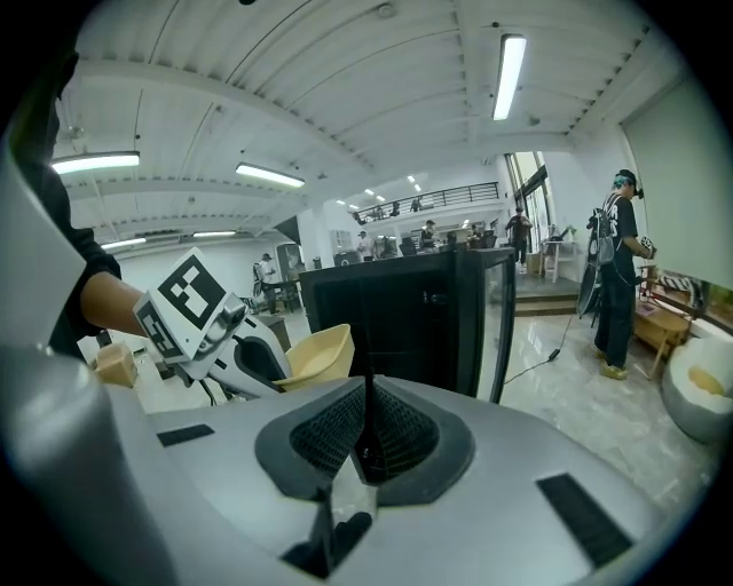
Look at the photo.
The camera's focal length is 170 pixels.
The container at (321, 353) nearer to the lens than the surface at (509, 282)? Yes.
